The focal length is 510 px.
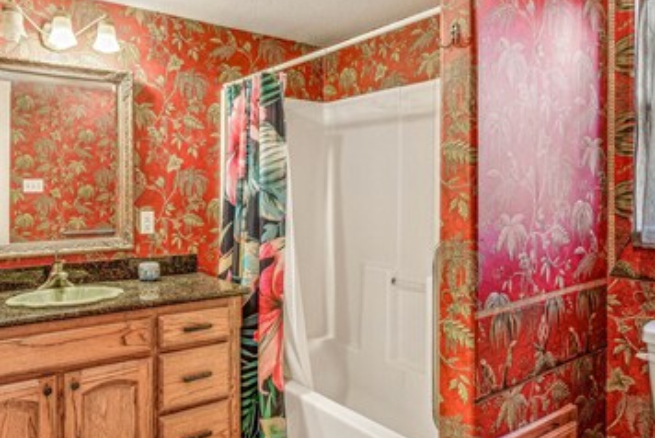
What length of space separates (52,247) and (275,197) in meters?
1.09

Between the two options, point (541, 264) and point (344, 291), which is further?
point (344, 291)

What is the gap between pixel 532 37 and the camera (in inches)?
69.2

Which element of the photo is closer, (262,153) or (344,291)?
(262,153)

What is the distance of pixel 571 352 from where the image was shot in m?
1.99

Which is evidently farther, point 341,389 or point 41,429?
point 341,389

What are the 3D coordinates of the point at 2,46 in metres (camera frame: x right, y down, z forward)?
(-1.49, -0.79, 2.16)

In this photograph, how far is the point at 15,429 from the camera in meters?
1.74

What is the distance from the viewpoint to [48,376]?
1.80 metres

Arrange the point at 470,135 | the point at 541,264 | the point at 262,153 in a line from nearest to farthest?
the point at 470,135
the point at 541,264
the point at 262,153

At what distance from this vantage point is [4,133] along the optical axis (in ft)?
7.11

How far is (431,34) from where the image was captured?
9.17 ft

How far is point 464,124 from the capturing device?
1.55 metres

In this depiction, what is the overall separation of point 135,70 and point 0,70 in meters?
0.64

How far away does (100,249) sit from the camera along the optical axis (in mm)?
2438

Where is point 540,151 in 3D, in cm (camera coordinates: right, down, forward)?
(69, -23, 181)

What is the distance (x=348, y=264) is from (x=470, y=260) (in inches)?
60.9

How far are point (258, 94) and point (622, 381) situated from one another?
190cm

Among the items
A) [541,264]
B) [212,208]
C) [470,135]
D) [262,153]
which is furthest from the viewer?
[212,208]

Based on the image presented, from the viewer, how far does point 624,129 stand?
6.90ft

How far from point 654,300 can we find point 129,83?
2436mm

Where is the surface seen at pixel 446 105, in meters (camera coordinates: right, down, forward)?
(0.35, -0.35, 1.60)

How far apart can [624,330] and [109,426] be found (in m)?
2.03
